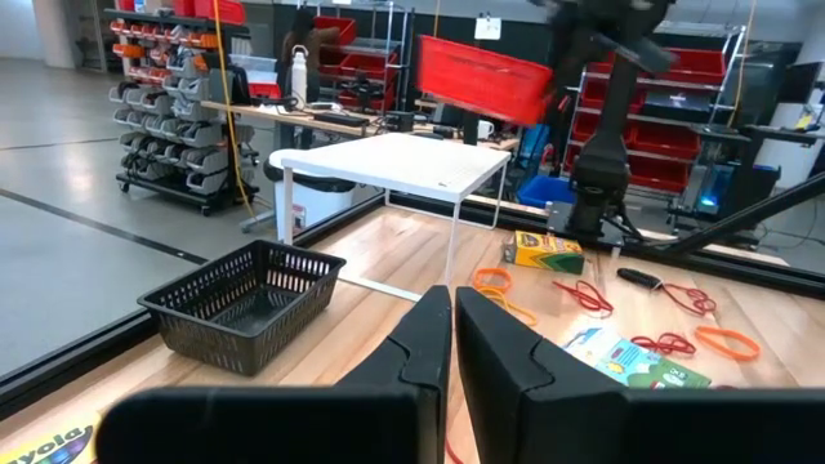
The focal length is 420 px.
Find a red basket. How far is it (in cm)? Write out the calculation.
Position in the image: (487, 83)
Edge pixels: (419, 65), (545, 98)
Span in the image = √((545 − 419)² + (98 − 65)²) = 130 px
Real span ≈ 14.9 cm
Depth = focal length × real span ÷ span in the image = 420 × 14.9 ÷ 130 = 48.1 cm
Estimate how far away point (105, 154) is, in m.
3.734
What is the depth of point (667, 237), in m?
0.707
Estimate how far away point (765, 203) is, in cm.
60.6
